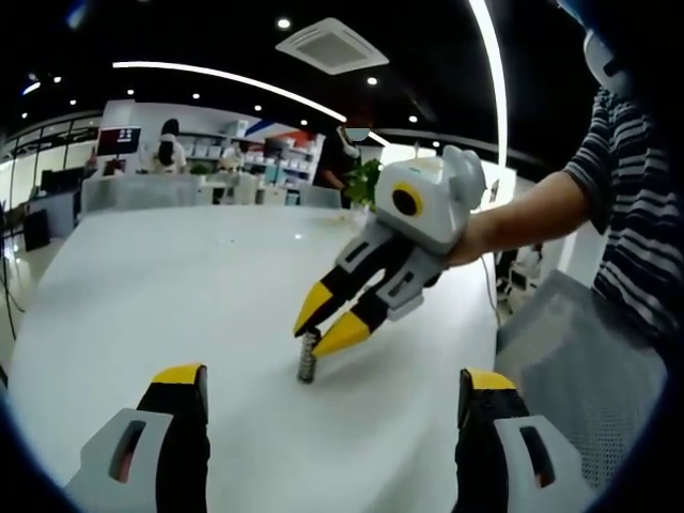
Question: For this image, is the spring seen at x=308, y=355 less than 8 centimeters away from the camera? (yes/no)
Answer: No.

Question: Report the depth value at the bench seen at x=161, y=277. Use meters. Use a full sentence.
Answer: From the viewpoint of this photo, the bench seen at x=161, y=277 is 0.289 meters away.

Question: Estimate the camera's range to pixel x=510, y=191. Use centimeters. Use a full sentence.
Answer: Along the camera's viewing axis, pixel x=510, y=191 is 349.4 centimeters out.

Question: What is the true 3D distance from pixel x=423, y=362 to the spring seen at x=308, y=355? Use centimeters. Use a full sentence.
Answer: Measured point to point, pixel x=423, y=362 and the spring seen at x=308, y=355 are 14.7 centimeters apart.

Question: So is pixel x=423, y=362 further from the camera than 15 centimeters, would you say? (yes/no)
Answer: Yes.

